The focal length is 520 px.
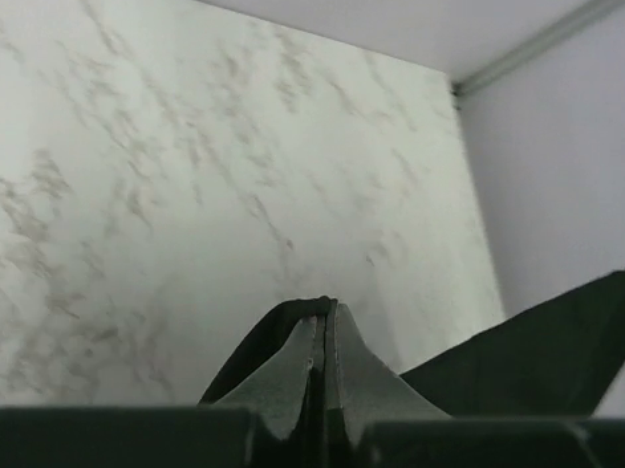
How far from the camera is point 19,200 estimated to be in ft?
1.583

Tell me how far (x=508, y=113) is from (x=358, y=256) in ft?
1.440

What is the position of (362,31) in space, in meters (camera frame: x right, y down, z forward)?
(0.076, -0.304, 0.787)

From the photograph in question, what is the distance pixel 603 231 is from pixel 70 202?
2.423 ft

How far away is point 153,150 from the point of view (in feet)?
1.882

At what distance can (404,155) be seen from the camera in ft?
2.678

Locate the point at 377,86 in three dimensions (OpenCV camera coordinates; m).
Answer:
(0.103, -0.232, 0.825)

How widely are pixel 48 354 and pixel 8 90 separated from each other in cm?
25.3

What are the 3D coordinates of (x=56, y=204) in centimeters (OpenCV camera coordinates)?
(-24.2, -2.7, 50.0)

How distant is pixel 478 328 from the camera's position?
0.805 metres

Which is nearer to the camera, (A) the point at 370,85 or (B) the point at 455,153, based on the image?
(A) the point at 370,85

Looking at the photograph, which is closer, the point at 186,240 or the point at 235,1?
the point at 186,240

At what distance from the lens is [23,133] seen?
1.645 ft

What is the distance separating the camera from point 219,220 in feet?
1.954

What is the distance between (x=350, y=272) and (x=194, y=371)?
0.249 meters

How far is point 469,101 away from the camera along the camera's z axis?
0.990m

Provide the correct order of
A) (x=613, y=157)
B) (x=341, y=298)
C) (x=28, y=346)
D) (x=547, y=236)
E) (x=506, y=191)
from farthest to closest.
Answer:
(x=506, y=191)
(x=547, y=236)
(x=613, y=157)
(x=341, y=298)
(x=28, y=346)

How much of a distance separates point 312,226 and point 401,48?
373 mm

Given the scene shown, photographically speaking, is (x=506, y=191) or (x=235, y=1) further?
(x=506, y=191)

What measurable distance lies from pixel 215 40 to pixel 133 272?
32.1cm

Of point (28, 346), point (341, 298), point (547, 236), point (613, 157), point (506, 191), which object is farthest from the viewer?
point (506, 191)

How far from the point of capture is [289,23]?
74.1 centimetres

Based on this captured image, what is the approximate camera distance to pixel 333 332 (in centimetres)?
12.1
